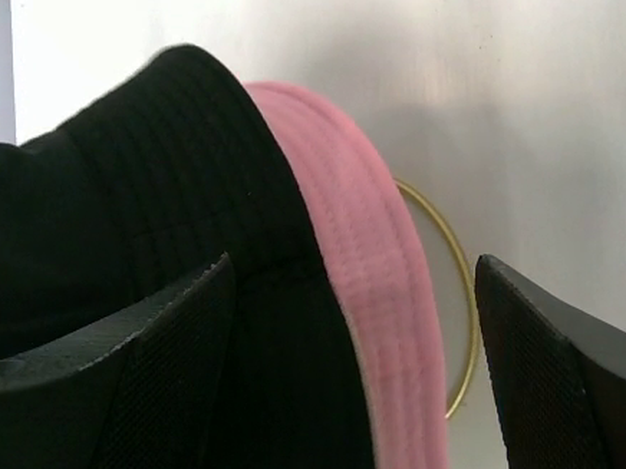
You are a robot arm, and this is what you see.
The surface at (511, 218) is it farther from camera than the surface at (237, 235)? yes
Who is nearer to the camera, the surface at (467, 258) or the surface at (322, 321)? the surface at (322, 321)
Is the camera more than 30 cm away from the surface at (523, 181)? no
